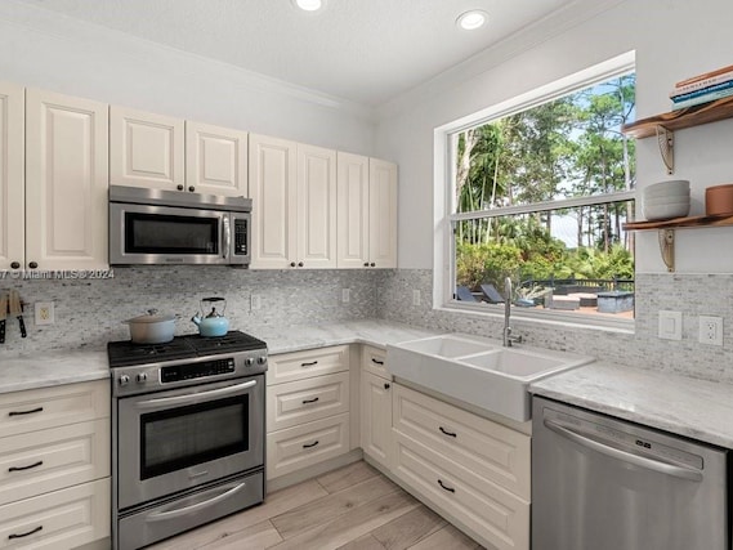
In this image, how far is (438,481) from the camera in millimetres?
2123

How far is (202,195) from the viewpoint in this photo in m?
2.28

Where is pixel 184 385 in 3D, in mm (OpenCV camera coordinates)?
(-936, 570, 2002)

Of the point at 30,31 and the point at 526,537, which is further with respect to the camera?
the point at 30,31

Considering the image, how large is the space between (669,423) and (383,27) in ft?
7.60

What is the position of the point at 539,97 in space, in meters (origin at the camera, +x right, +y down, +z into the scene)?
(1.07, -1.10, 2.45)

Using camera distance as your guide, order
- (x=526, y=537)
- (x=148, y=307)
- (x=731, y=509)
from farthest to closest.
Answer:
(x=148, y=307) > (x=526, y=537) > (x=731, y=509)

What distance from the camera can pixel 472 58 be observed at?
8.57 feet

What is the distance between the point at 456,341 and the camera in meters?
2.61

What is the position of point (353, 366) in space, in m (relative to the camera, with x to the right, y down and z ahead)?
(-0.09, 0.63, 2.71)

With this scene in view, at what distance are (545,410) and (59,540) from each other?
87.3 inches

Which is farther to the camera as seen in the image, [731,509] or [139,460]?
[139,460]

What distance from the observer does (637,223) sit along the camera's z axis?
178 centimetres

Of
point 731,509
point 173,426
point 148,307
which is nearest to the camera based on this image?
point 731,509

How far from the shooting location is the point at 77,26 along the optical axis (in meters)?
2.21

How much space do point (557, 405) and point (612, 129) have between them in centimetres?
155

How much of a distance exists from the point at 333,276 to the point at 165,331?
4.73 feet

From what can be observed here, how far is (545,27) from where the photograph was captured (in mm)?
2218

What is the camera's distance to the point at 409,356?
2212 millimetres

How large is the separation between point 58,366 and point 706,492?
263cm

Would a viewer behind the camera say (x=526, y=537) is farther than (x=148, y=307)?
No

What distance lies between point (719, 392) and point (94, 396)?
2.66 metres

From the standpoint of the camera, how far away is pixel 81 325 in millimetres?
2262
